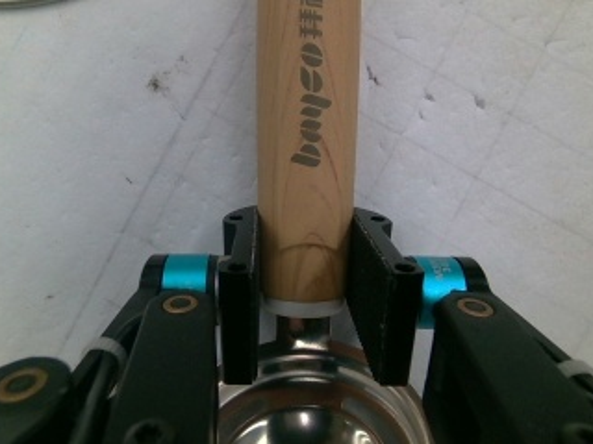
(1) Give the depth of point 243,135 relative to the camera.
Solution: 4.4 inches
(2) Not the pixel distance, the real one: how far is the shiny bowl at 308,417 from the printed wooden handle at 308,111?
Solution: 2.6 inches
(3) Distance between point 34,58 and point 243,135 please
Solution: 2.5 inches
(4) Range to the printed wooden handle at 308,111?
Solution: 3.1 inches
